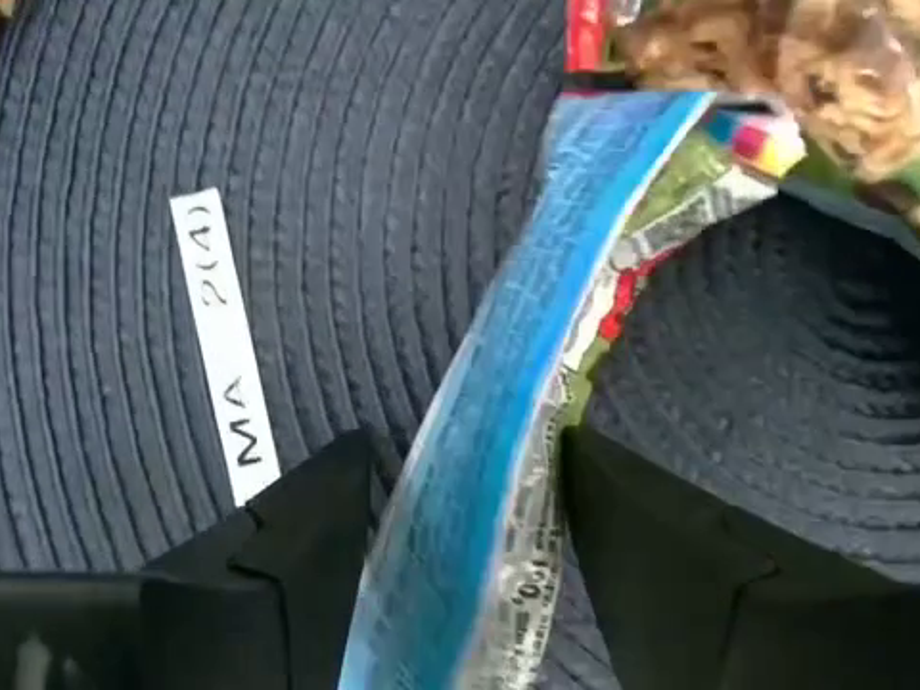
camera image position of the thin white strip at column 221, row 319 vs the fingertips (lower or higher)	Higher.
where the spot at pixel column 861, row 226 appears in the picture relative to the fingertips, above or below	Above.
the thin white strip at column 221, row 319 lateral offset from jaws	Left: 46 millimetres.
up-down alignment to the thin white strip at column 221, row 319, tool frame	Up: 22 millimetres.
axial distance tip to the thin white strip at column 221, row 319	14 millimetres.
